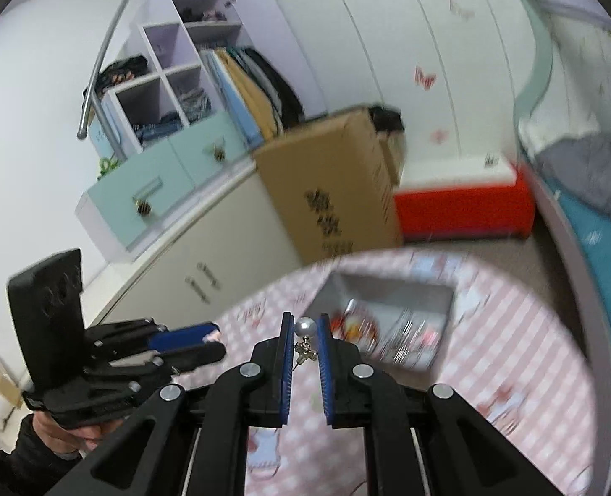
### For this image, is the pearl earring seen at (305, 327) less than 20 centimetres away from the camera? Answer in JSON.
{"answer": true}

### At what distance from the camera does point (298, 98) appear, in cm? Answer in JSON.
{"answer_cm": 133.8}

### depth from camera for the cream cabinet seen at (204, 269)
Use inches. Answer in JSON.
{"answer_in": 33.0}

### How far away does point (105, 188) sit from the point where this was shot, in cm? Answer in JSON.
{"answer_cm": 62.2}

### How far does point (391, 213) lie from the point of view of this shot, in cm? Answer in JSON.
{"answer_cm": 112.6}

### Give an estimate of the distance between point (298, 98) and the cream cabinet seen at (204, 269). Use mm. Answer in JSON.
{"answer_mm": 1113}

